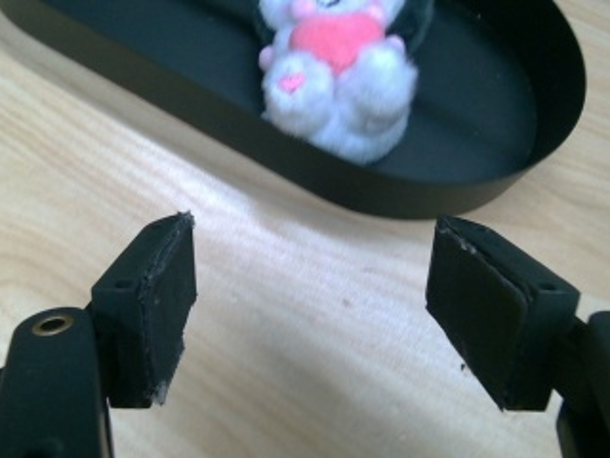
Q: So how far away from us is the plush toy at [340, 81] in this picture?
A: 13.4 cm.
Q: How far away does the black oval tray at [500, 187] sit from the point where this was shot?
A: 16.0 cm.
Q: If I drew a straight line from the surface at [401, 344] to the plush toy at [340, 81], how long would it be?
A: 9.3 cm.
Q: Looking from the camera, how much further away is the surface at [456, 140] than the surface at [401, 344]?
A: 4.2 cm.
